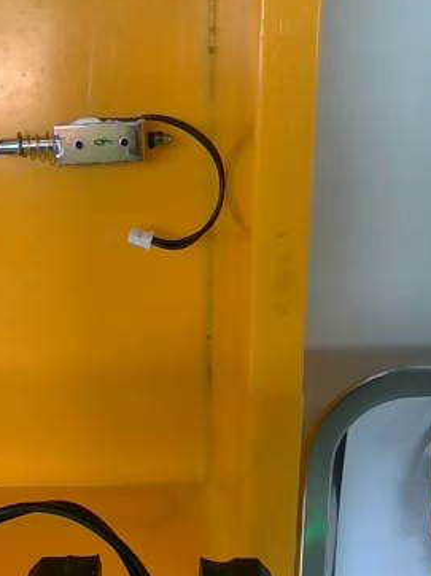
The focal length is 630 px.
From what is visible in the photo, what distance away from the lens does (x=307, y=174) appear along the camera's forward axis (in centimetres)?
16.5

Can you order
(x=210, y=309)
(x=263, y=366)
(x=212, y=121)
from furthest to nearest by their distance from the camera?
(x=210, y=309) > (x=212, y=121) > (x=263, y=366)

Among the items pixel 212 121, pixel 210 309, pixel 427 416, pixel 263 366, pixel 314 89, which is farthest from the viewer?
pixel 427 416

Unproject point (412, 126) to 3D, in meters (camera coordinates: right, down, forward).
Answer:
(0.071, -0.059, 0.234)

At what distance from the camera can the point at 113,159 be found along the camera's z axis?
20.7cm

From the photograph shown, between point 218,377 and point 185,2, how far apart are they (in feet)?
0.442

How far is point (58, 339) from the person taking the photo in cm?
24.1

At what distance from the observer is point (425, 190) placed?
0.241 meters

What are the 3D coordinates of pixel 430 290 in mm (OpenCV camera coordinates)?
(83, 1, 253)

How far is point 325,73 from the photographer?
0.225m

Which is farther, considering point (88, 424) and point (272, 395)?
point (88, 424)

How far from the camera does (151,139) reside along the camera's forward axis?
0.700 feet

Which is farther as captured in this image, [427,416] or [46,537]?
[427,416]

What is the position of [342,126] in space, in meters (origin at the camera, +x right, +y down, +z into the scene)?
(0.046, -0.058, 0.231)

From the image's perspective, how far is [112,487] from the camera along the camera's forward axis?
10.34 inches

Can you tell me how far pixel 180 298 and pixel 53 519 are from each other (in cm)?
10.2

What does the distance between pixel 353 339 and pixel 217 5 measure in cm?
13.6

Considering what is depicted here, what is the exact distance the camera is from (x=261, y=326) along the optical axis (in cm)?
17.7

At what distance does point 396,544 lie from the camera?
28.4cm

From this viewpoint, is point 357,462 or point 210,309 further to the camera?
point 357,462

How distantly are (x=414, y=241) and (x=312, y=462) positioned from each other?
0.092 meters

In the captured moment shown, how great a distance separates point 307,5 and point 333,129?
0.083 metres

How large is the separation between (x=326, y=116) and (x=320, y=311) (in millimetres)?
74
